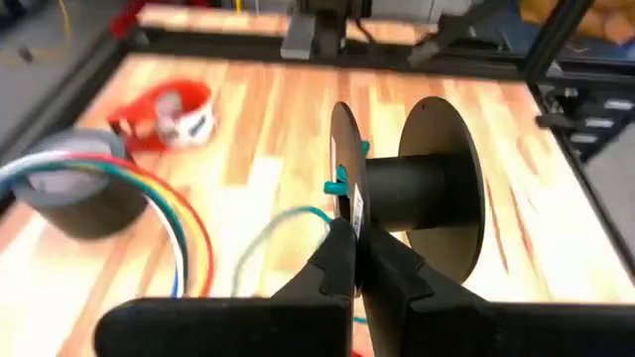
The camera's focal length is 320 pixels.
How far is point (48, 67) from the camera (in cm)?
188.3
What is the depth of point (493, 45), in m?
0.60
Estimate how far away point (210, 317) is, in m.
0.03
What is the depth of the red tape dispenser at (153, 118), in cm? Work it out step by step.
Actual size: about 12.7 cm
Opposite edges: (110, 125), (212, 109)
Apparent size = sqrt((212 - 110)^2 + (125 - 109)^2) = 103 px
Depth = focal length * actual size / apparent size = 320 * 12.7 / 103 = 39.5 cm
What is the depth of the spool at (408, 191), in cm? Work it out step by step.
Actual size: about 5.1 cm
Opposite edges: (338, 196), (482, 187)
Apparent size = sqrt((482 - 338)^2 + (196 - 187)^2) = 144 px
Depth = focal length * actual size / apparent size = 320 * 5.1 / 144 = 11.3 cm
